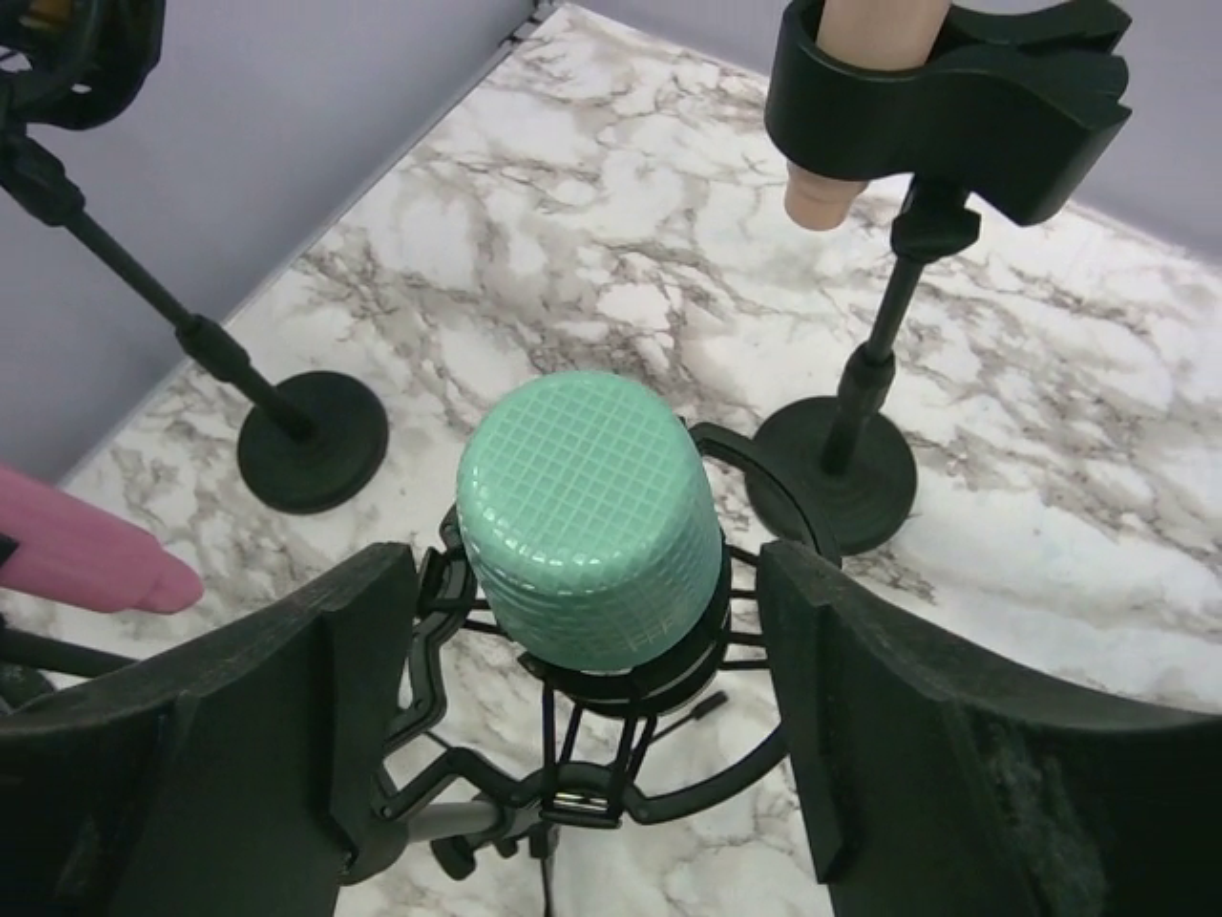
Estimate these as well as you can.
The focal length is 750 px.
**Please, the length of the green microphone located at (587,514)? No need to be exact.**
Probably 5 centimetres.

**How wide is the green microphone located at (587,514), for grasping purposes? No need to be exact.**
Roughly 4 centimetres.

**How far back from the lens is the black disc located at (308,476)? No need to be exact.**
Its depth is about 52 centimetres.

